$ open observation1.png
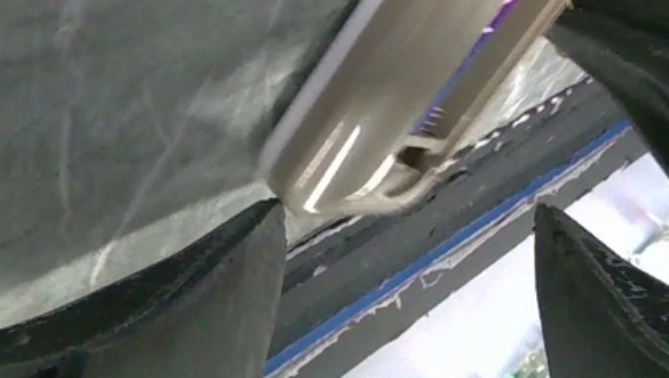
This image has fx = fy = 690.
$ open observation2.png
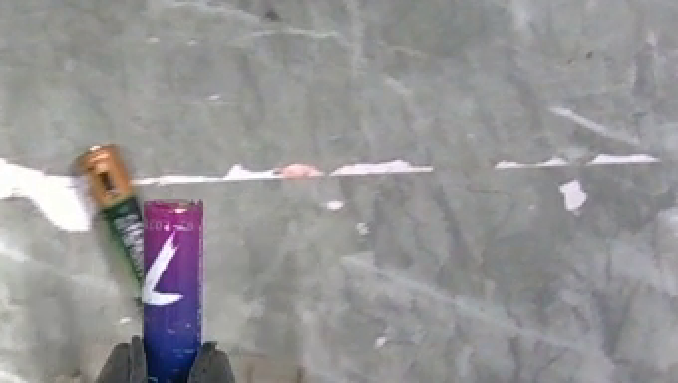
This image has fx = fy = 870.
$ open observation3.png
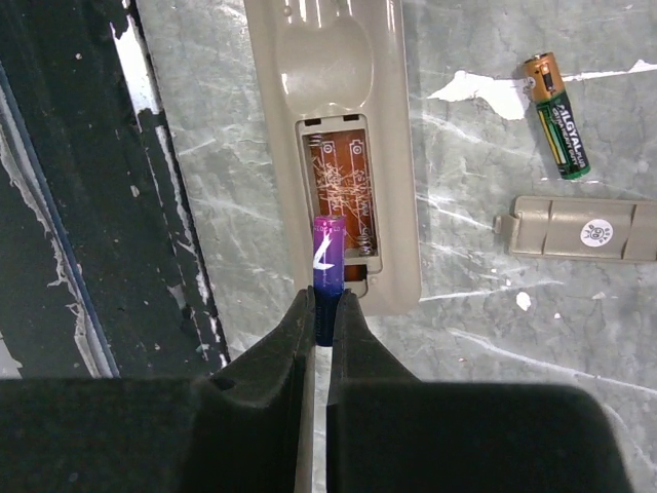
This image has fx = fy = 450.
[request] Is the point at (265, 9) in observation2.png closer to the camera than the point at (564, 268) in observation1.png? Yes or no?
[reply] no
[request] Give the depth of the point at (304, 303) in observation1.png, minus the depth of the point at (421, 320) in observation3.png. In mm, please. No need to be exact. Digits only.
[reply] 38
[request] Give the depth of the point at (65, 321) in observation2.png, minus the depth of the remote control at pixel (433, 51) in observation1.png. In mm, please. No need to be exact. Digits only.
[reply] 73
